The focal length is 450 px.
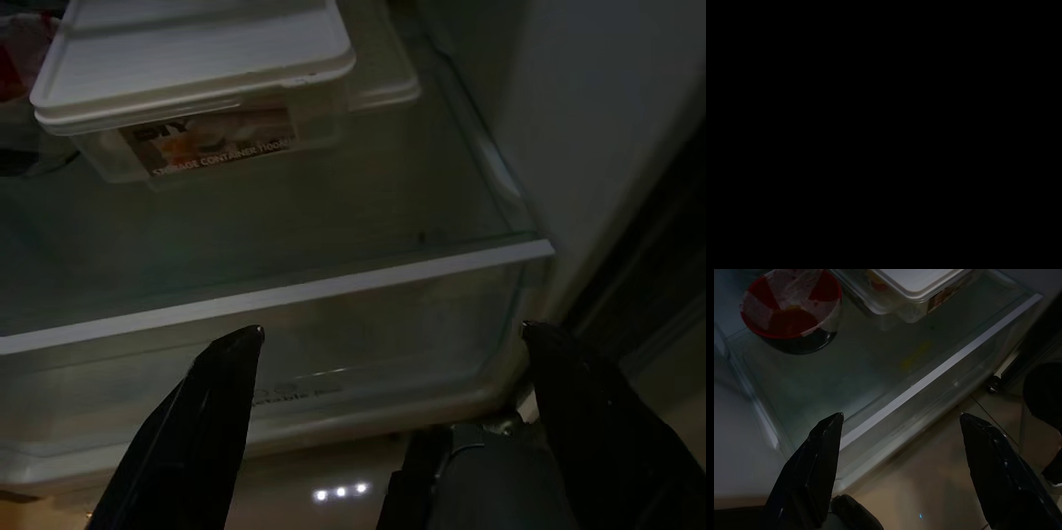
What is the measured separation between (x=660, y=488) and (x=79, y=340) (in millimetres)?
269

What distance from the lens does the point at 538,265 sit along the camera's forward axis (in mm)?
239

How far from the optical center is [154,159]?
0.238m

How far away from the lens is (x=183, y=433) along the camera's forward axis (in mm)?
72

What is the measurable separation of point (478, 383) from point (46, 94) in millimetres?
354

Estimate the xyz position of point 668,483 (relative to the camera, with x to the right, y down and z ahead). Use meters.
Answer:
(0.047, 0.033, 0.065)

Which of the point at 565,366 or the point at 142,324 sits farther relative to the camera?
the point at 142,324

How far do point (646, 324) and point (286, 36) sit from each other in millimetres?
223

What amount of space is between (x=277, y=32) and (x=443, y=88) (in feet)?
0.489

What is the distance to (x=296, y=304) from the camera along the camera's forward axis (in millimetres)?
242

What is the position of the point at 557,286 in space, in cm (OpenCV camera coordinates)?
(11.8, 1.6, 25.1)

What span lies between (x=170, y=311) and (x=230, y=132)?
0.101 meters

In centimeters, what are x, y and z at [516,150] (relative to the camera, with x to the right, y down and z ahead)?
(10.5, -6.7, 27.8)

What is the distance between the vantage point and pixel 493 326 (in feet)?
1.008

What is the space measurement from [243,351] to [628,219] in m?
0.177

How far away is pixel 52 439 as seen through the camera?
385 mm

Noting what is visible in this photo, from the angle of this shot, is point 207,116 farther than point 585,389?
Yes

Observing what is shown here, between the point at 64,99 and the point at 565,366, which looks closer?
the point at 565,366

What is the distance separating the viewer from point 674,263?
0.593ft

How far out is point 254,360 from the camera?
0.341 ft

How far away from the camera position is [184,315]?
242 mm
